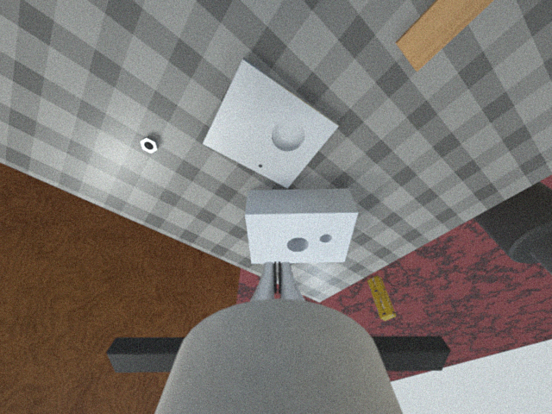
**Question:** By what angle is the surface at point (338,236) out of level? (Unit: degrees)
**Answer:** 0

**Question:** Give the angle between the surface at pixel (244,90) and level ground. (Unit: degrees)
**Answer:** 0

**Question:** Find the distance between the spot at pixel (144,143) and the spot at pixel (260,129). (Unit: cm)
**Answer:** 11

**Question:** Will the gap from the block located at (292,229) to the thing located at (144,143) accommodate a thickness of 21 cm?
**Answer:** No

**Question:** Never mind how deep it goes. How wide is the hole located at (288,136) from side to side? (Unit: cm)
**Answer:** 3

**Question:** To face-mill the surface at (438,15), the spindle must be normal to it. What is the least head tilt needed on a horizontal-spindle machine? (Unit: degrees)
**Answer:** 90

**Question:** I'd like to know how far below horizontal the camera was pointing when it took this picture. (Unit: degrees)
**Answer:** 49

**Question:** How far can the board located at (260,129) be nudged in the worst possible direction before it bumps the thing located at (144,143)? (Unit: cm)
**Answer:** 4

